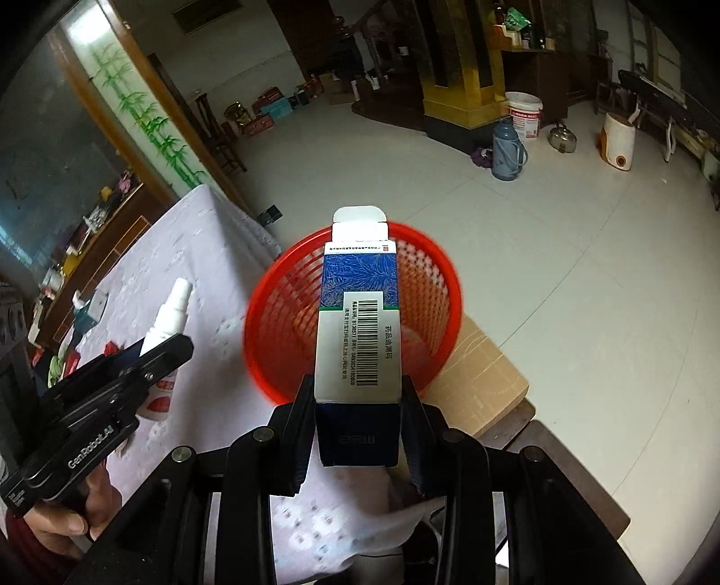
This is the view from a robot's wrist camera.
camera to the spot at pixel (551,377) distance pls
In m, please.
0.810
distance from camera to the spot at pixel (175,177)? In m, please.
0.992
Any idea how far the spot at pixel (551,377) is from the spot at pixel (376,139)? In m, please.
2.119
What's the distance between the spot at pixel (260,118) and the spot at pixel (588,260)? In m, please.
4.133
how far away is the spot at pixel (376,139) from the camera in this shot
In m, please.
1.984
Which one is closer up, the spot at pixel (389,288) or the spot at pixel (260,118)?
spot at pixel (389,288)
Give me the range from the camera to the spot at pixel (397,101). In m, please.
2.028
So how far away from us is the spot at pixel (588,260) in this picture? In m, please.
0.949
